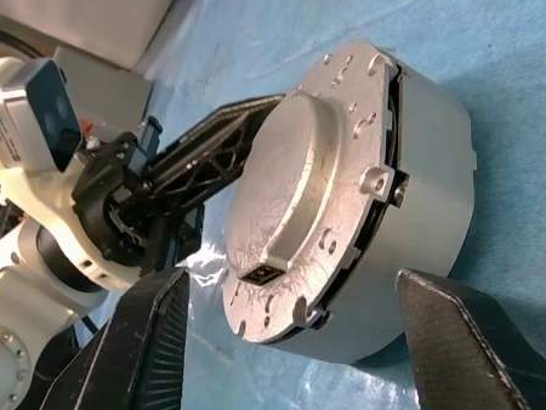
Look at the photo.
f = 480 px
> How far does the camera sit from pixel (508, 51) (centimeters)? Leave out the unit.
13.3
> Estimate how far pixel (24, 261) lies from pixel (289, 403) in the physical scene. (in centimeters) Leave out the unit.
14.4
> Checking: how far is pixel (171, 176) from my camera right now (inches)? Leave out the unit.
7.4
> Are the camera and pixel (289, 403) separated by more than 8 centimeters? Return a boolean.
true
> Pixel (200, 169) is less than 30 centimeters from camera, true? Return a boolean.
true
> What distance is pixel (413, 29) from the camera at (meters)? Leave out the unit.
0.179
